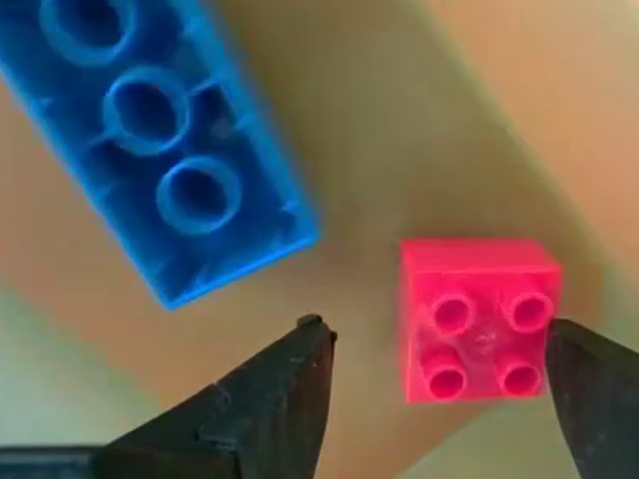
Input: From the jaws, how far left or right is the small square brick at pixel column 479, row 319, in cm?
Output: 0.8 cm to the right
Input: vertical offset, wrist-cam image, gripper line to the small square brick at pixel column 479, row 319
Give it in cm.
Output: 0.4 cm up
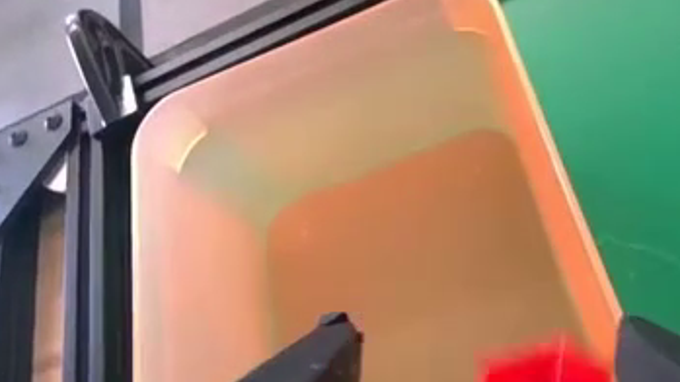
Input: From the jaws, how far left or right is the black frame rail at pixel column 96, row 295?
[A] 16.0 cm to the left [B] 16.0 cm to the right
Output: [A] 16.0 cm to the left
